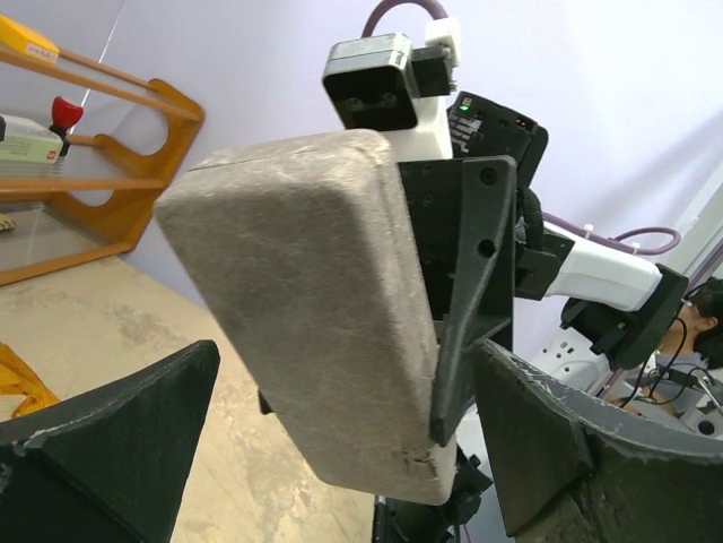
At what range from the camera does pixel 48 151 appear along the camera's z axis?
57.0 centimetres

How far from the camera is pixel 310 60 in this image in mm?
718

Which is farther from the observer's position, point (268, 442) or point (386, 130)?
point (268, 442)

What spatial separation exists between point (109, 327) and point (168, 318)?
10.4cm

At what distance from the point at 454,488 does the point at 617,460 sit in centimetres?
49.0

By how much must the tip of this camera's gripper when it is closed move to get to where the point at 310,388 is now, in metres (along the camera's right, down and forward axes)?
(-0.012, 0.016, 0.010)

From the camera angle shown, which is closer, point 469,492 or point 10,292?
point 469,492

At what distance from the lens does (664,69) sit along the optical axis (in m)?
0.701

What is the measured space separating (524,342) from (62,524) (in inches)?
31.41

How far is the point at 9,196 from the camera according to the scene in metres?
0.707

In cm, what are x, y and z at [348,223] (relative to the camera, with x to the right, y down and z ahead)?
(-0.4, -1.2, 10.6)

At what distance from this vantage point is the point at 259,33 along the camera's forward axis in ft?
2.335

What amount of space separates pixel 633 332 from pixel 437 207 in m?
0.377

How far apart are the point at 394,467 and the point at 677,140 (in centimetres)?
80.9

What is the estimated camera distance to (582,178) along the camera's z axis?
2.454ft

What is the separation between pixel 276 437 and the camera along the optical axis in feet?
1.955

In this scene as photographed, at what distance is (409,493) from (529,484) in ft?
0.335

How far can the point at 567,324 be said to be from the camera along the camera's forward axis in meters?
0.523

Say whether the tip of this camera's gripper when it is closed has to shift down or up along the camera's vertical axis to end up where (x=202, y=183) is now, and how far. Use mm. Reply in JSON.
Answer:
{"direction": "up", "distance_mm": 49}

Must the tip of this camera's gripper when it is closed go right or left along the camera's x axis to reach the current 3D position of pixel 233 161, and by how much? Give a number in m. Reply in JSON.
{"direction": "left", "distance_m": 0.029}

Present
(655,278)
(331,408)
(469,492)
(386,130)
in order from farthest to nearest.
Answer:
1. (469,492)
2. (655,278)
3. (386,130)
4. (331,408)

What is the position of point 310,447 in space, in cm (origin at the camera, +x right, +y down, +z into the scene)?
(-2.5, 7.4, 18.9)

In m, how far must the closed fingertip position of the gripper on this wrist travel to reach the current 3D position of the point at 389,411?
0.028

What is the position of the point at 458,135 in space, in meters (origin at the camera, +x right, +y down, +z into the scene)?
(0.057, -0.087, 0.274)

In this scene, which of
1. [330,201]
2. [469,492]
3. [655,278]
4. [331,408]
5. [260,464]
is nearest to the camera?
[330,201]

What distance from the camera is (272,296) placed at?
0.130m

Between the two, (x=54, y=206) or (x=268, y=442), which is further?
(x=54, y=206)
